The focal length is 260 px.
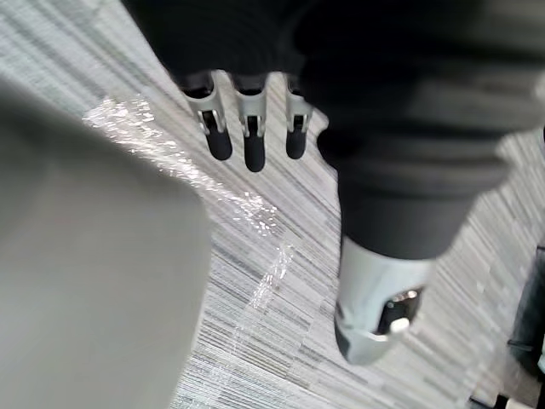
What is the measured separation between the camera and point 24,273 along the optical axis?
110mm

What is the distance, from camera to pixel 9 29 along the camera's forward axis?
410mm

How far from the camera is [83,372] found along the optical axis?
121mm

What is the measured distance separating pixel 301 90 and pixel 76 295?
0.440 feet

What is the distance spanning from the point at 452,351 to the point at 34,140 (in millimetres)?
1383

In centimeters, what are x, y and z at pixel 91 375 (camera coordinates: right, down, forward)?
(-9.0, 7.9, 12.3)

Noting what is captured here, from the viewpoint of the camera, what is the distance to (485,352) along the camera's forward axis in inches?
46.91

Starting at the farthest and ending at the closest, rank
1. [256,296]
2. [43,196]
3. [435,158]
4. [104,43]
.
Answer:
[256,296]
[104,43]
[43,196]
[435,158]

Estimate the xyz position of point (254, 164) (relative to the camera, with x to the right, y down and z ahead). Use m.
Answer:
(-0.021, -0.038, 0.211)

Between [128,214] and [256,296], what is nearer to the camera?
[128,214]

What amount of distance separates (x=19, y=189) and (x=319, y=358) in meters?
0.777

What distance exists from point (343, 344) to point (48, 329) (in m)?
0.127

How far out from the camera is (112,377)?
0.129m

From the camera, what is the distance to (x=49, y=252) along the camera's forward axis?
0.385 ft

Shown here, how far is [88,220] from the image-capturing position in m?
0.129

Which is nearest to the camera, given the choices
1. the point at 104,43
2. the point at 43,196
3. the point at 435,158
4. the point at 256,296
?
the point at 435,158

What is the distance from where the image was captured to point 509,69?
4.5cm

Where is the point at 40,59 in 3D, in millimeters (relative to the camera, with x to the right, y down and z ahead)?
(-404, -256, 432)

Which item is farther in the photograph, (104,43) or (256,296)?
(256,296)

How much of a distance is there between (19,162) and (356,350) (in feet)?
0.537

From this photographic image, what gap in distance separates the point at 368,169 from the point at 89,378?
0.511ft

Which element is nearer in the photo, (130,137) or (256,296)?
(130,137)

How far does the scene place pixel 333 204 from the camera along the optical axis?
75.2 centimetres
